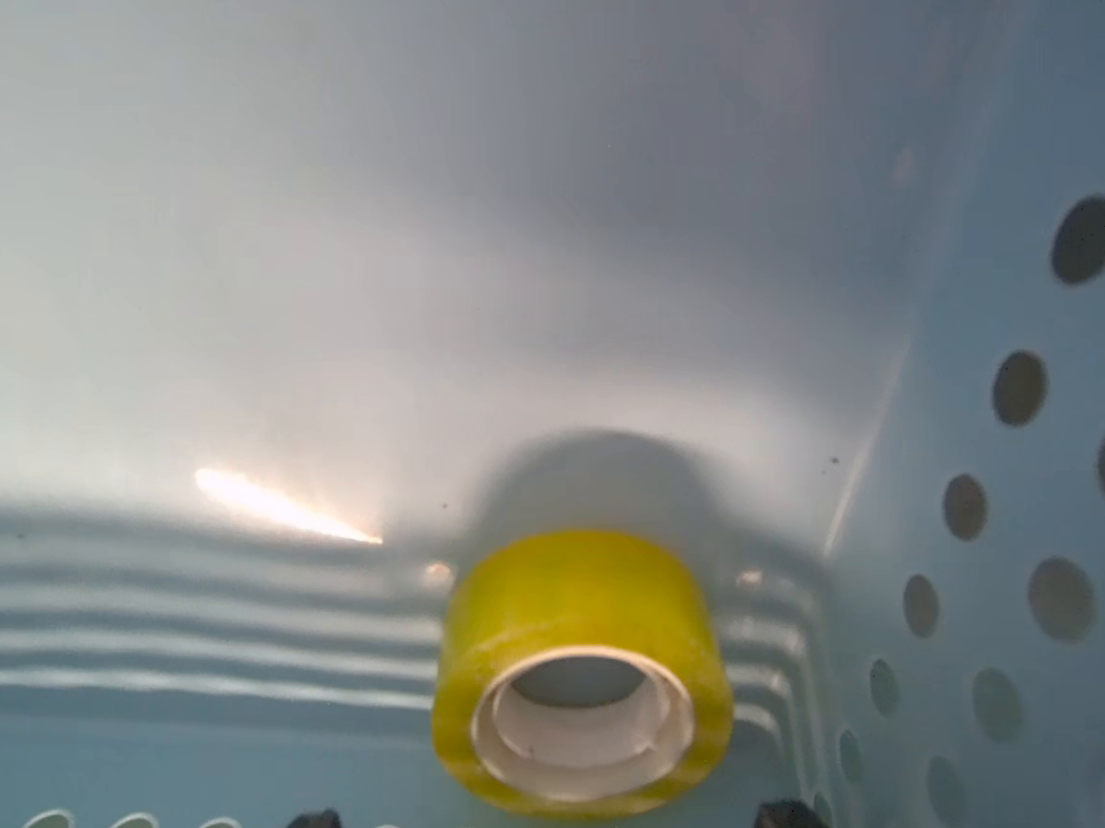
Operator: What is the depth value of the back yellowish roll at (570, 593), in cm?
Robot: Depth: 9.1 cm.
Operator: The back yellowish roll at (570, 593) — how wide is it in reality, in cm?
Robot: 4.2 cm wide.
